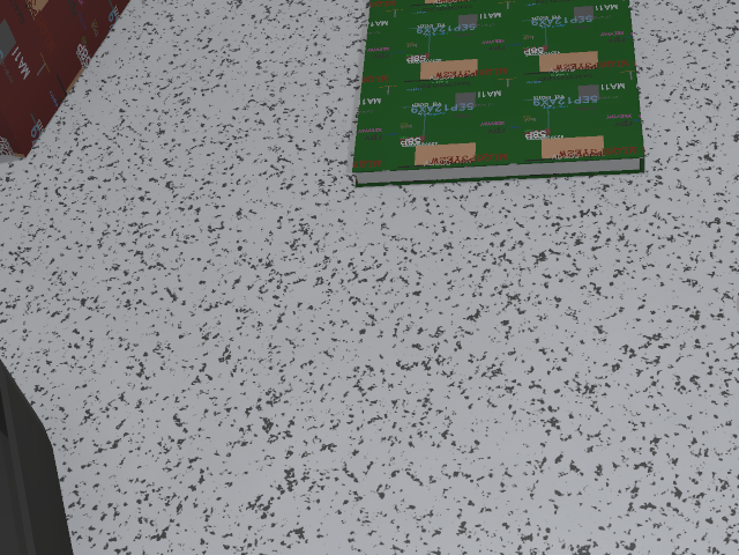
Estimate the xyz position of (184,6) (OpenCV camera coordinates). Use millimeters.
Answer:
(-123, -180, 813)

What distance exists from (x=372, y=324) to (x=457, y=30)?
214 millimetres

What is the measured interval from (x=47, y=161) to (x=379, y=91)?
20.4 cm

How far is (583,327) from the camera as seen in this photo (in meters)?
0.602

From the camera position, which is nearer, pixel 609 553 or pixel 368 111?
pixel 609 553

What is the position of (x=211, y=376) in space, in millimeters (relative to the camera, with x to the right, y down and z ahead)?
(-80, 50, 617)

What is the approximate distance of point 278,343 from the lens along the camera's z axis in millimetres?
623

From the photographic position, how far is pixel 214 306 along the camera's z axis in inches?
25.40

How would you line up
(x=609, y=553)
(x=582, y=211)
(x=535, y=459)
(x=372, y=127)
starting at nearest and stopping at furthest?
1. (x=609, y=553)
2. (x=535, y=459)
3. (x=582, y=211)
4. (x=372, y=127)

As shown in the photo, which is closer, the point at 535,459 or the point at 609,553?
the point at 609,553

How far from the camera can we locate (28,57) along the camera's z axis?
2.383 ft

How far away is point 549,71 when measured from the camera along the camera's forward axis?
0.703m

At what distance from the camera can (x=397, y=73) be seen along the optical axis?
2.365ft

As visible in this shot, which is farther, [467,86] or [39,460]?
[467,86]

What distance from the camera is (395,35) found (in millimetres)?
743

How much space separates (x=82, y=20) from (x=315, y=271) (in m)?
0.253

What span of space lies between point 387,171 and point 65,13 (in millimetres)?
237

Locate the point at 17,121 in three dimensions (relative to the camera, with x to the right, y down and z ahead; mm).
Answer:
(-209, -92, 727)

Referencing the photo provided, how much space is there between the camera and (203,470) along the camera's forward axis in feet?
1.911

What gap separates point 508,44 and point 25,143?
0.296 metres

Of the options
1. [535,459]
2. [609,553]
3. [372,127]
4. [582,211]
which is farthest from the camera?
[372,127]

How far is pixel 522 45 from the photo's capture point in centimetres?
72.0

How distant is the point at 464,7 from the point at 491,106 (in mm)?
91
